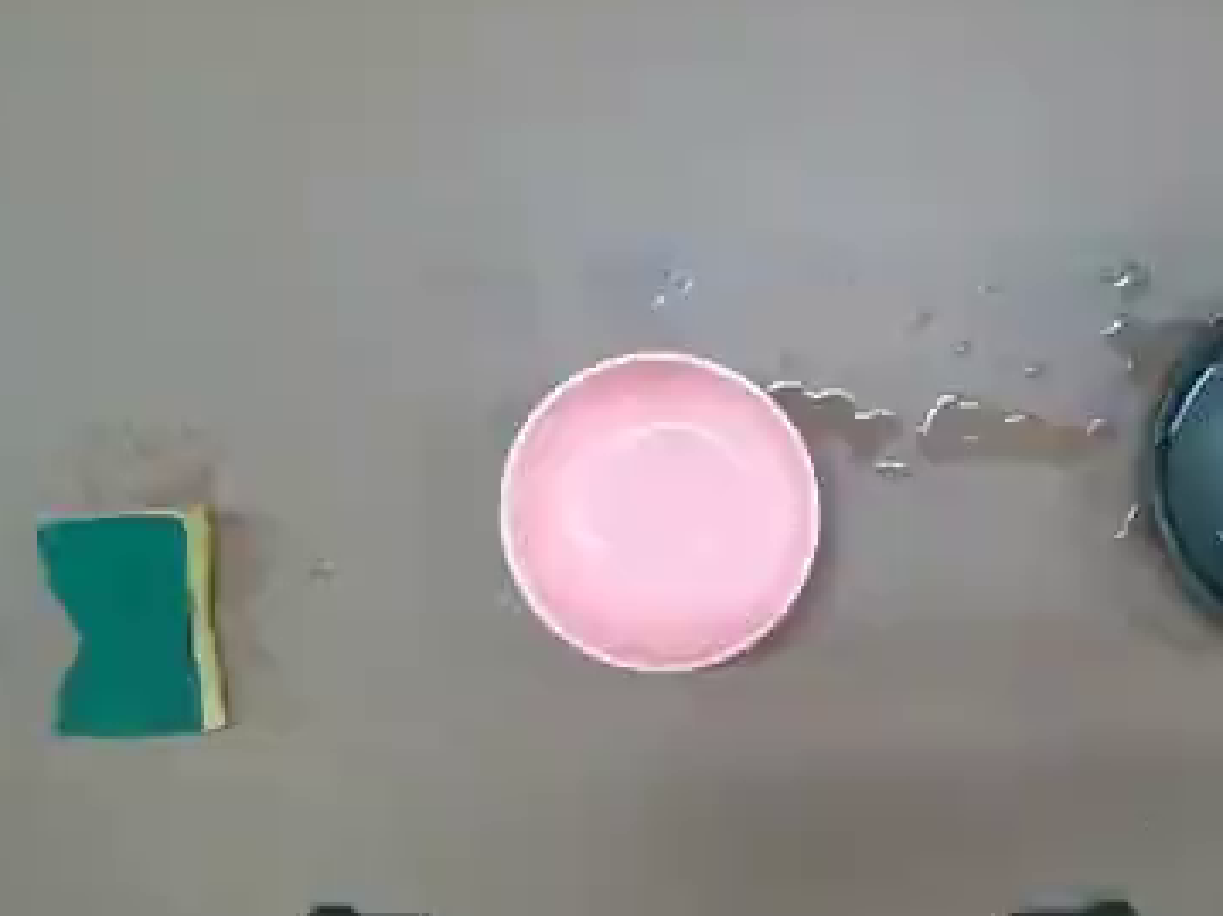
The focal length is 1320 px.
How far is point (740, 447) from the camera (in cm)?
58.2
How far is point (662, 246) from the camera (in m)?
0.59
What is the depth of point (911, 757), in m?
0.61
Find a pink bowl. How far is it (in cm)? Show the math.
Position in the image: (659, 512)
Edge pixels: (502, 510), (819, 510)
Size in the image = 819 − 502 = 317 px
Physical size ≈ 13.5 cm
Distance = focal length × physical size ÷ size in the image = 1320 × 13.5 ÷ 317 = 56.2 cm
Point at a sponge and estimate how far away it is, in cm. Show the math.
Position in the image: (131, 573)
Edge pixels: (124, 516), (138, 734)
Size in the image = √((138 − 124)² + (734 − 516)²) = 218 px
Physical size ≈ 10.1 cm
Distance = focal length × physical size ÷ size in the image = 1320 × 10.1 ÷ 218 = 61.2 cm
